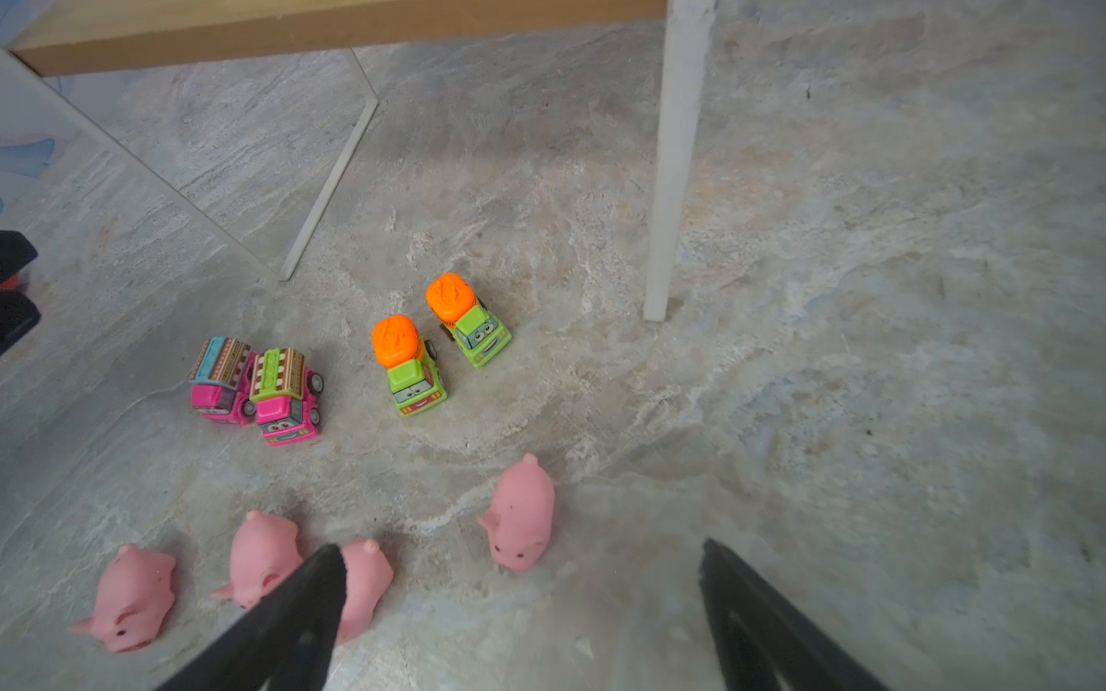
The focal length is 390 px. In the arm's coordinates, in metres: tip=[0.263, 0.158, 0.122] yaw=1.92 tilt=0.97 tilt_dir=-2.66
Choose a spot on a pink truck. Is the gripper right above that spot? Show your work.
Pink truck: at (220, 378)
Spot straight below the gripper: (564, 563)
Error right in the image ≈ -0.208 m
Error up in the image ≈ 0.099 m
Image right, in the arm's axes = (cos(yaw), sin(yaw)) = (cos(1.92), sin(1.92)) = (-0.342, 0.940)
Image up, in the arm's axes = (-sin(yaw), cos(yaw)) = (-0.940, -0.342)
Move = error right × image right + error up × image up = -0.208 × (-0.342, 0.940) + 0.099 × (-0.940, -0.342) = (-0.022, -0.229) m
Target = tip + move = (0.263, 0.158) + (-0.022, -0.229) = (0.241, -0.071) m
Length of the move = √((-0.022)² + (-0.229)²) = 0.230 m
Lined up (within 0.02 m)? 0.230 ≥ 0.02, so no
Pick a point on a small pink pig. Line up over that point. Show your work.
Small pink pig: at (136, 598)
Spot straight below the gripper: (564, 563)
Error right in the image ≈ -0.229 m
Error up in the image ≈ -0.015 m
Image right, in the arm's axes = (cos(yaw), sin(yaw)) = (cos(1.92), sin(1.92)) = (-0.342, 0.940)
Image up, in the arm's axes = (-sin(yaw), cos(yaw)) = (-0.940, -0.342)
Move = error right × image right + error up × image up = -0.229 × (-0.342, 0.940) + (-0.015) × (-0.940, -0.342) = (0.092, -0.210) m
Target = tip + move = (0.263, 0.158) + (0.092, -0.210) = (0.355, -0.052) m
Length of the move = √(0.092² + (-0.210)²) = 0.229 m
Lined up before the move (within 0.02 m)? 0.229 ≥ 0.02, so no
